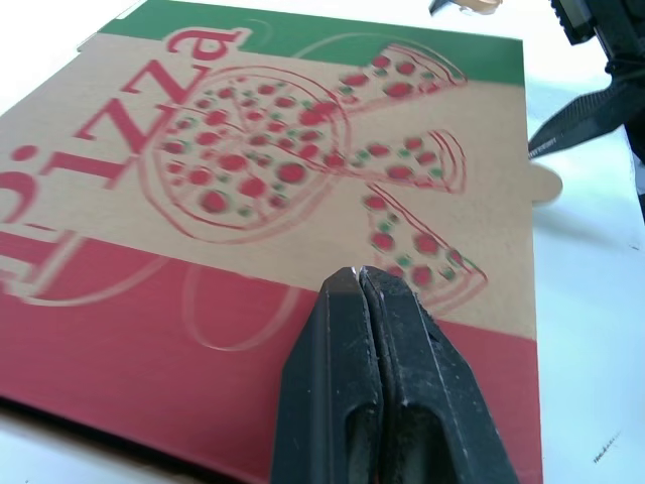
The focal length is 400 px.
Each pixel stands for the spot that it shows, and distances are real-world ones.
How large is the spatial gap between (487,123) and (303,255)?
96 millimetres

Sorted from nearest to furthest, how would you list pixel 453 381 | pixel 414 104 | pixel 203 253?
pixel 453 381 → pixel 203 253 → pixel 414 104

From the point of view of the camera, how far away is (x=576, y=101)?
195mm

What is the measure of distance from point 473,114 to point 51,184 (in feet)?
0.54

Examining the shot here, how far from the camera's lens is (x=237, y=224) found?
0.13 metres

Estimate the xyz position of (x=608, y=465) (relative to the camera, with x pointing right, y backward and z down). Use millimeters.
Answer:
(103, -143, 80)

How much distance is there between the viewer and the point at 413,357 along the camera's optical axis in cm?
6.3

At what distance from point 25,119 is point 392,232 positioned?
16.3 centimetres

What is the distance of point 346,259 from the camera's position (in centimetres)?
11.8

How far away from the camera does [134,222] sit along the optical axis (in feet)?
0.43

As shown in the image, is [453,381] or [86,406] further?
[86,406]

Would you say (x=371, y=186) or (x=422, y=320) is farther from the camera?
(x=371, y=186)

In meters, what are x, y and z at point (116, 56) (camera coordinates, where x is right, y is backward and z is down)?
(-0.105, -0.199, -0.095)

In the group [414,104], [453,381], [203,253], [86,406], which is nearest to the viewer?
[453,381]

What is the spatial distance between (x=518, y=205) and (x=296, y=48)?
13.5 centimetres

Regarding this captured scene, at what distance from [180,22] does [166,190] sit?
134mm

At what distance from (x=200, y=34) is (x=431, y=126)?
137mm

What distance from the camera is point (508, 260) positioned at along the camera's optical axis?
4.54 inches

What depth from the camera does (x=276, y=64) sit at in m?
0.19

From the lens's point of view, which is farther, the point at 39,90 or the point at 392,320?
the point at 39,90

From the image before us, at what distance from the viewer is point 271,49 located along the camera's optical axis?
7.83 inches

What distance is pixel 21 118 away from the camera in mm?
168

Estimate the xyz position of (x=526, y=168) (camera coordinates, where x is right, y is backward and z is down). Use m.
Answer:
(0.072, -0.140, -0.027)
